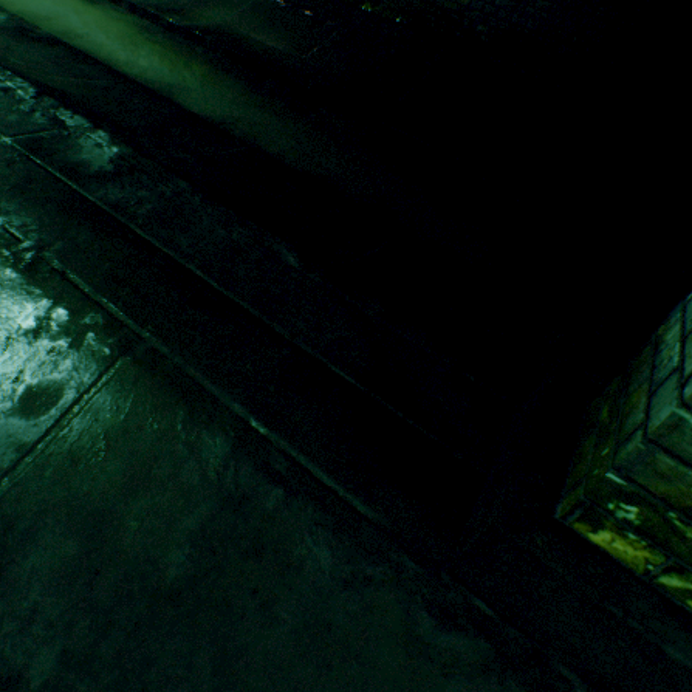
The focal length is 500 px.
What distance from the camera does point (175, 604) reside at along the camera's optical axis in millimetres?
1116

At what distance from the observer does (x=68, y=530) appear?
45.7 inches

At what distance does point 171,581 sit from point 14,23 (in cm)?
475

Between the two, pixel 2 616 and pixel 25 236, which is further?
pixel 25 236

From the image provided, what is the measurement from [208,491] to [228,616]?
0.25 metres

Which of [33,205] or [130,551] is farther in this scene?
[33,205]

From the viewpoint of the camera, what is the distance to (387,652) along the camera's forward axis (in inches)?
42.8

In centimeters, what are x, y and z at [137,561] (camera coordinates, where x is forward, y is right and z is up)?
(114, -47, -47)

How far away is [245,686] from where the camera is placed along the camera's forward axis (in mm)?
1067

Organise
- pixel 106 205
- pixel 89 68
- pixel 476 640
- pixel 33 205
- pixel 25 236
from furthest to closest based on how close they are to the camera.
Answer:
pixel 89 68 > pixel 106 205 > pixel 33 205 > pixel 25 236 > pixel 476 640

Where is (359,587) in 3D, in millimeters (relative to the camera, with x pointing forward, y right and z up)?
(1125, 23, -501)

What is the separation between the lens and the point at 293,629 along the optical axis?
1.10m

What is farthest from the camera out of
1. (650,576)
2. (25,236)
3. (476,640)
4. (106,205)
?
(106,205)

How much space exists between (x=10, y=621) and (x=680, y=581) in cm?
132

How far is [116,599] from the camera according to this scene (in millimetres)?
1110

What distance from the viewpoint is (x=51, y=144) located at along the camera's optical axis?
1.94 metres

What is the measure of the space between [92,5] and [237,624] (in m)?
6.56

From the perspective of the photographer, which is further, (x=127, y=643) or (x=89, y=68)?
(x=89, y=68)

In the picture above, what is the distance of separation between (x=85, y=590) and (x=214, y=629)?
0.96 ft

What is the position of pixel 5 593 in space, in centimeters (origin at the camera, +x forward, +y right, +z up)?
(110, -74, -53)

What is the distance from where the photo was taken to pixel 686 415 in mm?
837

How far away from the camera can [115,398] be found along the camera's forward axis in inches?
50.1

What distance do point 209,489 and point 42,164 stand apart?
4.94ft
